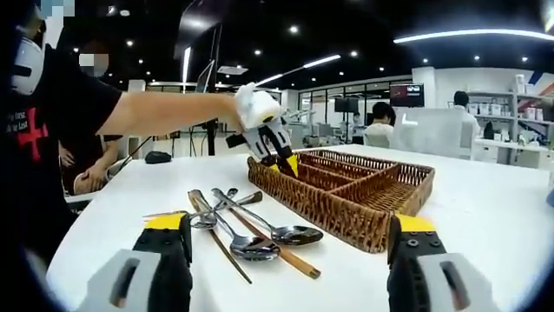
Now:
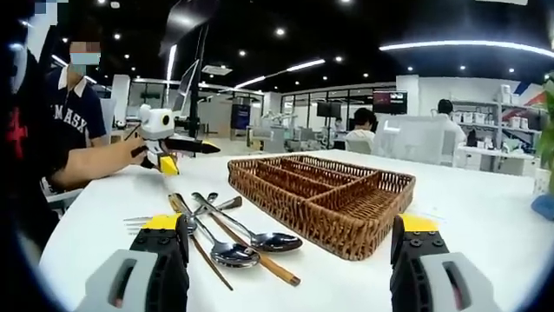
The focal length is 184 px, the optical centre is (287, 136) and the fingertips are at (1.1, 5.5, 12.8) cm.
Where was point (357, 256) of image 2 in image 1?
[377, 248]
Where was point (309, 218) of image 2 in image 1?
[330, 211]
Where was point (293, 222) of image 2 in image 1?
[313, 215]
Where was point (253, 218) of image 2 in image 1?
[274, 212]
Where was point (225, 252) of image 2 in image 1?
[245, 246]
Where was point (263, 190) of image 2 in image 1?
[284, 185]
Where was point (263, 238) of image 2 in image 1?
[284, 231]
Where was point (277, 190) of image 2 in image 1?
[298, 184]
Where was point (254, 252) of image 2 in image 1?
[275, 245]
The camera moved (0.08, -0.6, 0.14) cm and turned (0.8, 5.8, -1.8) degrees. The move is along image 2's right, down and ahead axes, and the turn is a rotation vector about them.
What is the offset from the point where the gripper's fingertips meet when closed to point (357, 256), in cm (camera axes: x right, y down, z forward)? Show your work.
In image 1: (377, 248)
Lens distortion: too large to triangulate
Estimated depth ≈ 15.9 cm
Right of the camera ≈ 7.7 cm
Down from the camera ≈ 13.2 cm
Offset = (right, down, depth) − fingertips = (7.7, 13.2, 15.9) − (1.1, 5.5, 12.8) = (6.6, 7.7, 3.1) cm
Is that point where the fingertips would close? no
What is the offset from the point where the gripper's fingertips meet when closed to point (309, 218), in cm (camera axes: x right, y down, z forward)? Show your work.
In image 1: (330, 211)
Lens distortion: small
Corrected for the turn = (330, 211) rotated by (-0.8, -5.8, 1.8) degrees = (309, 214)
Shift in y = 214 − 218 = -4 px, too small to triangulate
Estimated depth ≈ 20.9 cm
Right of the camera ≈ 2.7 cm
Down from the camera ≈ 10.1 cm
Offset = (right, down, depth) − fingertips = (2.7, 10.1, 20.9) − (1.1, 5.5, 12.8) = (1.6, 4.6, 8.1) cm
Is that point where the fingertips would close? no
